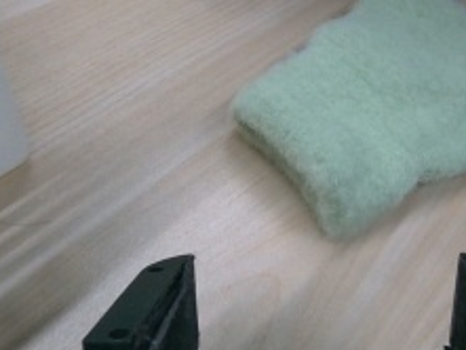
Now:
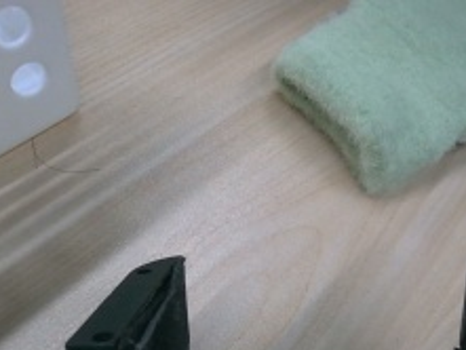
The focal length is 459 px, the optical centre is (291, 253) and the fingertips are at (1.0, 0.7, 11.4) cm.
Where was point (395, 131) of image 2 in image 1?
[353, 177]
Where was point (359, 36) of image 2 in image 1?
[317, 77]
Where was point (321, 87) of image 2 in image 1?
[277, 133]
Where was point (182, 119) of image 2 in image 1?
[138, 163]
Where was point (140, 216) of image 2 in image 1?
[93, 270]
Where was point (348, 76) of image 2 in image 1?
[305, 121]
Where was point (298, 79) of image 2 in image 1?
[255, 123]
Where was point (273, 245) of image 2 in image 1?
[230, 296]
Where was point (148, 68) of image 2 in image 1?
[104, 109]
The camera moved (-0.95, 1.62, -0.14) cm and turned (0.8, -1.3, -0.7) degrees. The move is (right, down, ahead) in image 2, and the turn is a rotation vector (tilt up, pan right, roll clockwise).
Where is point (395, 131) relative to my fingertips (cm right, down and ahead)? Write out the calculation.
Match in image 1: (353, 177)
Lens distortion: small
Corrected for the turn = (353, 177) rotated by (-0.8, 1.3, 0.7) degrees = (364, 184)
Shift in y = 184 - 131 = 53 px
Pixels from centre = 184 - 253 = -69 px
Depth = (focal length * move down - pixels from centre * move ahead) / shift = (459 * 1.62 - (-69) * (-0.14)) / 53 = (743.58 - 9.66) / 53 = 733.92 / 53 = 13.8 cm
Right of the camera = (x - centre x) * depth / focal length = (395 - 291) * 13.8 / 459 = 3.1 cm
Down from the camera = (y - centre y) * depth / focal length = (131 - 253) * 13.8 / 459 = -3.7 cm
Offset = (right, down, depth) - fingertips = (3.1, -3.7, 13.8) - (1.0, 0.7, 11.4) = (2.1, -4.4, 2.4) cm
Between the fingers? no
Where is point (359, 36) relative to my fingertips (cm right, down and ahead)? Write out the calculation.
Match in image 1: (317, 77)
Lens distortion: small
Corrected for the turn = (317, 77) rotated by (-0.8, 1.3, 0.7) degrees = (329, 84)
Shift in y = 84 - 36 = 48 px
Pixels from centre = 84 - 253 = -169 px
Depth = (focal length * move down - pixels from centre * move ahead) / shift = (459 * 1.62 - (-169) * (-0.14)) / 48 = (743.58 - 23.66) / 48 = 719.92 / 48 = 15.0 cm
Right of the camera = (x - centre x) * depth / focal length = (359 - 291) * 15.0 / 459 = 2.2 cm
Down from the camera = (y - centre y) * depth / focal length = (36 - 253) * 15.0 / 459 = -7.1 cm
Offset = (right, down, depth) - fingertips = (2.2, -7.1, 15.0) - (1.0, 0.7, 11.4) = (1.2, -7.8, 3.6) cm
Between the fingers? no
